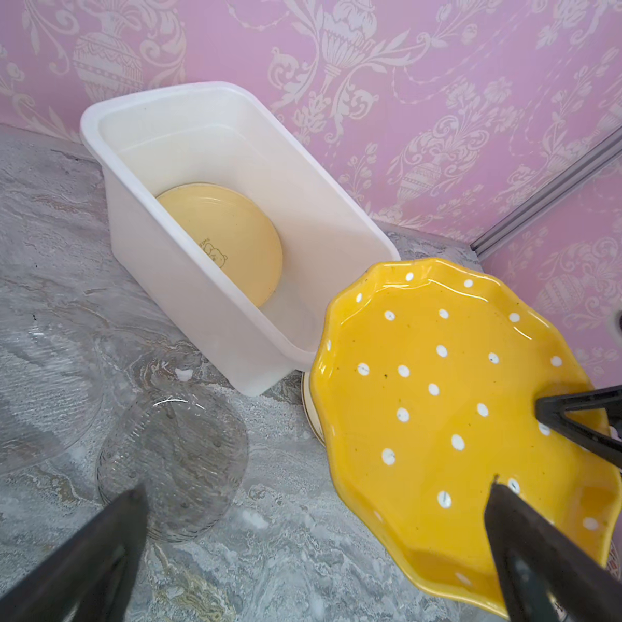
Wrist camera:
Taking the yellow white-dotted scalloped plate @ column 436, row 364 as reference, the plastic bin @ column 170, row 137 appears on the left side in the photo.
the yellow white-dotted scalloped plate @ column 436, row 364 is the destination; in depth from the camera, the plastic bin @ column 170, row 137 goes closer
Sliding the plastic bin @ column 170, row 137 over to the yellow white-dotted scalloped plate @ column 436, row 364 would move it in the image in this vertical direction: down.
